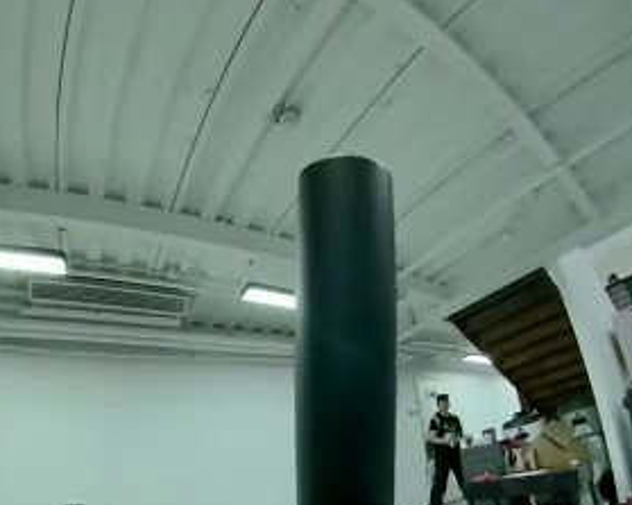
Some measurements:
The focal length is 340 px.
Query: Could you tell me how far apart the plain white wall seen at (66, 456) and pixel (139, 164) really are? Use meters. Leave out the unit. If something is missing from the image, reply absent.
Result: 2.42
